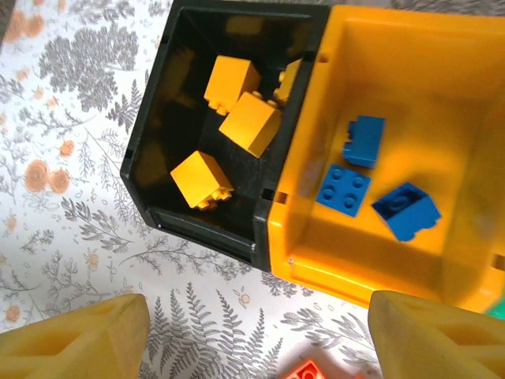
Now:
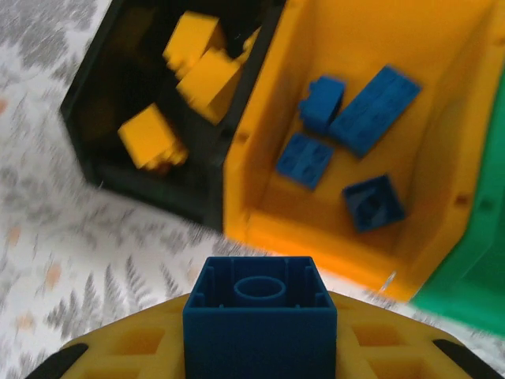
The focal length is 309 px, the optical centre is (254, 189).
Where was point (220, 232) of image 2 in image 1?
[268, 271]
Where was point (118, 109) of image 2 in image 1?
[168, 155]
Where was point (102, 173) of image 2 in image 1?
[161, 216]
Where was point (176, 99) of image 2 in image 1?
[219, 134]
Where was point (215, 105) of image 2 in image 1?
[254, 147]
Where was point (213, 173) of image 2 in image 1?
[258, 227]
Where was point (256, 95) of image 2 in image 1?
[293, 154]
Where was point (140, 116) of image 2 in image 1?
[188, 161]
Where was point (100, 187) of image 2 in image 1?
[158, 227]
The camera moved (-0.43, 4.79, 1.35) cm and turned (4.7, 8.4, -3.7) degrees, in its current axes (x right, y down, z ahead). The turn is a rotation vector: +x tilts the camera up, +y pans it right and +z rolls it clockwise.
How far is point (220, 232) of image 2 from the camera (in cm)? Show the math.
Match in image 1: (268, 271)
Lens distortion: small
With the camera's turn undone = (268, 271) rotated by (-4.7, -8.4, 3.7) degrees = (216, 299)
Shift in y = 299 - 232 = 67 px
Pixels from centre = 299 - 189 = 110 px
Depth = (focal length · move down - pixels from centre · move ahead) / shift = (309 · 4.79 - 110 · 1.35) / 67 = (1480.11 - 148.5) / 67 = 1331.61 / 67 = 19.9 cm
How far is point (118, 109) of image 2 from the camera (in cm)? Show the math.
Match in image 1: (168, 155)
Lens distortion: small
With the camera's turn undone = (168, 155) rotated by (-4.7, -8.4, 3.7) degrees = (119, 172)
Shift in y = 172 - 109 = 63 px
Pixels from centre = 172 - 189 = -17 px
Depth = (focal length · move down - pixels from centre · move ahead) / shift = (309 · 4.79 - (-17) · 1.35) / 63 = (1480.11 - (-22.95)) / 63 = 1503.06 / 63 = 23.9 cm
